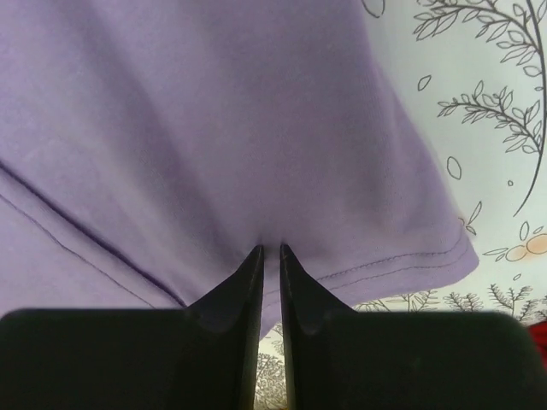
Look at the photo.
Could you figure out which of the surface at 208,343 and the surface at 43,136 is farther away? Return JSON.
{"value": "surface at 43,136"}
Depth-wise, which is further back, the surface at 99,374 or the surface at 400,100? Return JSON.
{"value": "surface at 400,100"}
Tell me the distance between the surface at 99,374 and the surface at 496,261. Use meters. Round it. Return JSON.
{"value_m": 0.17}
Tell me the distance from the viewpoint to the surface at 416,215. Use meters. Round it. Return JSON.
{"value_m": 0.14}
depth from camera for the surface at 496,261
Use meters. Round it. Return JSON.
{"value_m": 0.15}
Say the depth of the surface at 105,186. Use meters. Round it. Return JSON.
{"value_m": 0.14}
